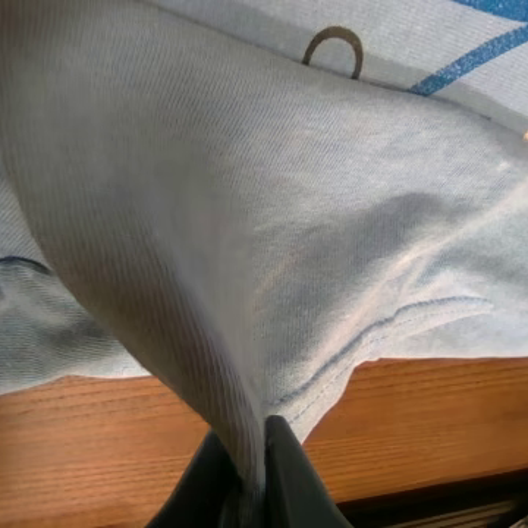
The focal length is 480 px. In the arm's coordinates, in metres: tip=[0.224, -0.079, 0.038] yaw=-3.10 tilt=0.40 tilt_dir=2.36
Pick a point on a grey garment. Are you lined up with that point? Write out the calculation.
Grey garment: pixel (254, 229)
Going straight down, the gripper lands at: (201, 273)
Offset right in the picture ≈ 0.013 m
Offset up in the picture ≈ 0.015 m
Picture right, in the arm's axes = (cos(yaw), sin(yaw)) = (cos(-3.10), sin(-3.10)) = (-0.999, -0.042)
Picture up, in the arm's axes = (-sin(yaw), cos(yaw)) = (0.042, -0.999)
Move = offset right · picture right + offset up · picture up = 0.013 · (-0.999, -0.042) + 0.015 · (0.042, -0.999) = (-0.012, -0.016) m
Target = tip + move = (0.224, -0.079) + (-0.012, -0.016) = (0.212, -0.095) m
Length of the move = √((-0.012)² + (-0.016)²) = 0.02000 m
Lined up (within 0.02 m)? 0.02000 ≥ 0.02, so no
